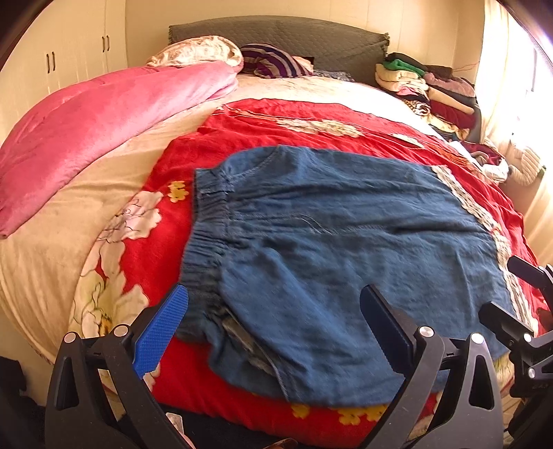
- I want the one farther from the camera, the spot at pixel column 229, row 153 or the spot at pixel column 394, row 296.
- The spot at pixel column 229, row 153.
- I want the one farther from the camera, the spot at pixel column 343, row 134 or the spot at pixel column 304, row 365.
- The spot at pixel column 343, row 134.
- I want the one farther from the camera, the spot at pixel column 348, row 382 or the spot at pixel column 324, row 180.
- The spot at pixel column 324, row 180.
- Is the spot at pixel column 378, row 209 in excess of 11cm from the lens?
- Yes.
- I want to know how far the spot at pixel column 394, row 296 is from the spot at pixel column 378, row 209.
- 11.3cm.
- How far is it from the spot at pixel column 348, row 382 over to the spot at pixel column 343, row 134?
- 44.5cm.
- How far are the spot at pixel column 229, row 153 and the spot at pixel column 304, row 365 from each other?
- 30.0cm.
